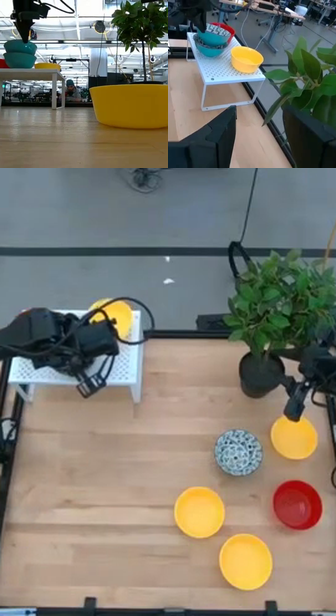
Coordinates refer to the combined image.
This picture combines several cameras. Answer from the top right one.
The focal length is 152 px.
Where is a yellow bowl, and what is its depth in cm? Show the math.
Location: (246, 58)
Opposite edges: (231, 58), (263, 62)
Apparent span = √((263 - 231)² + (62 - 58)²) = 32 px
Actual span ≈ 11.2 cm
Distance = focal length · actual span / apparent span = 152 · 11.2 / 32 = 53.2 cm
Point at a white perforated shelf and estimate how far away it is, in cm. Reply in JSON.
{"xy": [229, 70], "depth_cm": 51.5}
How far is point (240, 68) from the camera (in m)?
0.518
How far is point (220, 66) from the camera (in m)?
0.518
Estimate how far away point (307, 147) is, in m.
0.071
